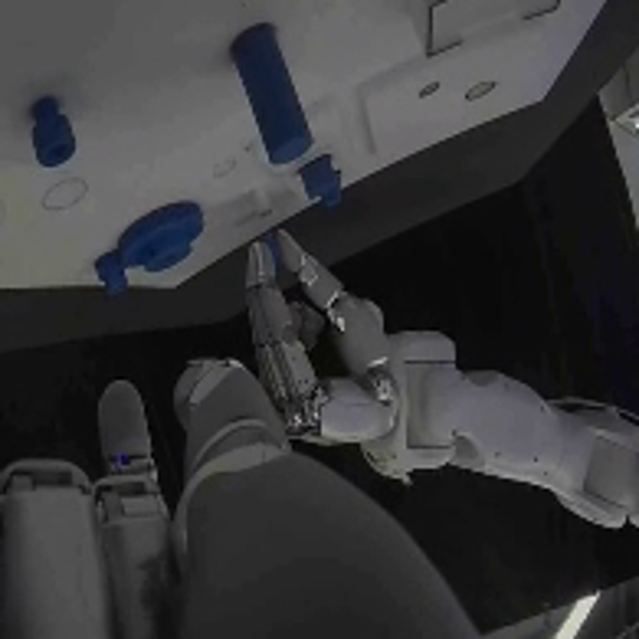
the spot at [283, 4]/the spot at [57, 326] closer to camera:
the spot at [283, 4]
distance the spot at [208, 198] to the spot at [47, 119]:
17.5 cm
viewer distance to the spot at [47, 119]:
11.6 cm
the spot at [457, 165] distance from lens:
49.4 cm
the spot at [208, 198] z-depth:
29.1 cm
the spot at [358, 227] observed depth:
59.7 cm
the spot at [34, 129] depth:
11.7 cm
